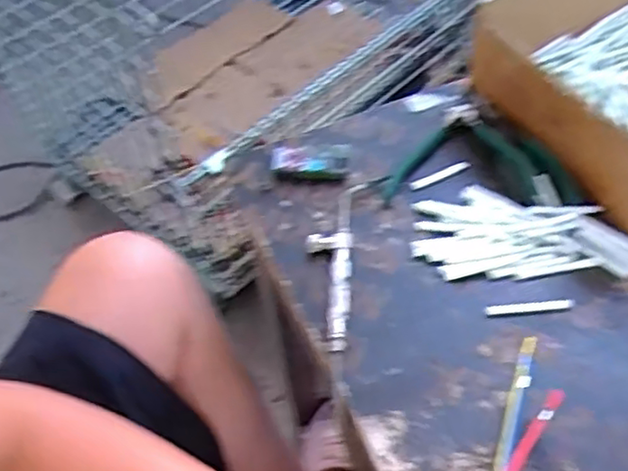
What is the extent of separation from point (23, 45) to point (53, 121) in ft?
0.595

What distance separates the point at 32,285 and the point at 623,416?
1.132 meters

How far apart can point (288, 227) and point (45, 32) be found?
66.5 cm

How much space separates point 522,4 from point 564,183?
0.595 feet

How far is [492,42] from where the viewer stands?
1.993 ft

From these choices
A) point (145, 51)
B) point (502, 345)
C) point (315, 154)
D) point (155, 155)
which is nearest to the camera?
point (502, 345)

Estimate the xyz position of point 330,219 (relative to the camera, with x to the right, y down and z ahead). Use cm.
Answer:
(1.4, -1.4, 55.1)

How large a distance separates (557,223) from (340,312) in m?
0.191

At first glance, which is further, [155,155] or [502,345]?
[155,155]

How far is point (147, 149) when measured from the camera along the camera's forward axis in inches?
40.09

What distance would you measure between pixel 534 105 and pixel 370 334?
0.774 feet

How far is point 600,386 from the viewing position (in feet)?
1.468

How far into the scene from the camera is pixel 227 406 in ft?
2.015

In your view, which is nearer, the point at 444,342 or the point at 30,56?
the point at 444,342

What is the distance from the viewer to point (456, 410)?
44.4 centimetres

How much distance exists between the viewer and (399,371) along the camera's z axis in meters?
0.464

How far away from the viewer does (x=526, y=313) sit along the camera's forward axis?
0.489 meters

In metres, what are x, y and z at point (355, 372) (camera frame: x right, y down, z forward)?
(0.029, 0.097, 0.464)

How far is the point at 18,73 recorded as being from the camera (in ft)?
3.946

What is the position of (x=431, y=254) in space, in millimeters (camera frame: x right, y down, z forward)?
(93, 15, 525)

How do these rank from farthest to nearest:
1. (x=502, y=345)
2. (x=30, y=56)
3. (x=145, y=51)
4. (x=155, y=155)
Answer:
1. (x=30, y=56)
2. (x=155, y=155)
3. (x=145, y=51)
4. (x=502, y=345)

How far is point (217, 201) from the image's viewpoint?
0.912 meters
